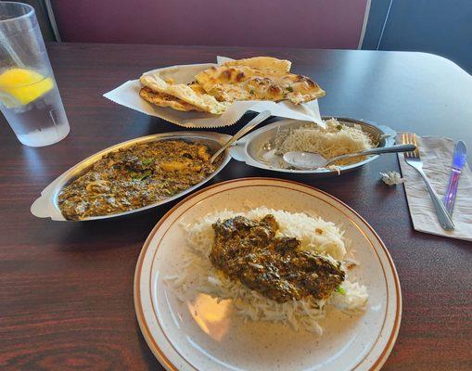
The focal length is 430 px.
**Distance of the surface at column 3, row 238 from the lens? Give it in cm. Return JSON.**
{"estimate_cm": 41.5}

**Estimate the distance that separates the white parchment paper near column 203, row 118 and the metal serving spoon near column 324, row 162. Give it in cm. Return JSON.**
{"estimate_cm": 16.2}

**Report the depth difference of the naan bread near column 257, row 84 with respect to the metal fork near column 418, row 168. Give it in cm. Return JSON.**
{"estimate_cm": 11.4}

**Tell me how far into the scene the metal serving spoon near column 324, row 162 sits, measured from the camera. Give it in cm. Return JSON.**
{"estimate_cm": 50.8}

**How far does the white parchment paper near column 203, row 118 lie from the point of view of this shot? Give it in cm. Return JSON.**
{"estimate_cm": 54.8}

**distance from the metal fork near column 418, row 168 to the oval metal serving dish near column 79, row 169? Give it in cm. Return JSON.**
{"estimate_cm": 38.1}

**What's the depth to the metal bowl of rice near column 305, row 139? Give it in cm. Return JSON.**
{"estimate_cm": 52.7}

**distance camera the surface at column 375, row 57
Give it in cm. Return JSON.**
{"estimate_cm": 79.8}

